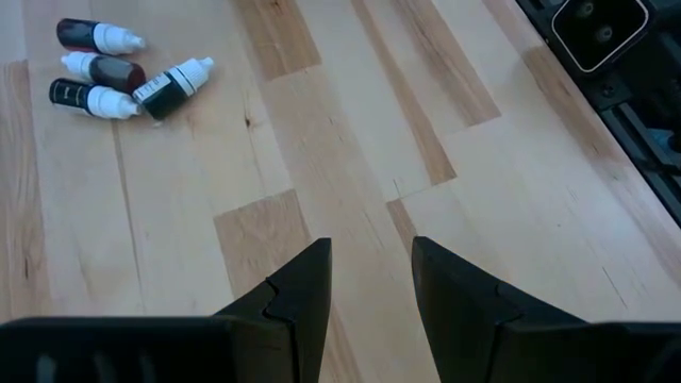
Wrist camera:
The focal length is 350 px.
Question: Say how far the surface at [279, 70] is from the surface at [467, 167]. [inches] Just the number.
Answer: 5.1

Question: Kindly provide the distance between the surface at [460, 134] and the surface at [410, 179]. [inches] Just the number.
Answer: 1.7

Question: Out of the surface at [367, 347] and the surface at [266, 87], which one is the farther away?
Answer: surface at [266, 87]

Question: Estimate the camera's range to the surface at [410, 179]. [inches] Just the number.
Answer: 7.6

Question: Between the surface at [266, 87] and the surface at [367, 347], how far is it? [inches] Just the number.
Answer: 6.3

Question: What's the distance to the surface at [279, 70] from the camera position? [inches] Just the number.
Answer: 8.6

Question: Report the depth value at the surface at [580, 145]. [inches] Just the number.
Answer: 7.9

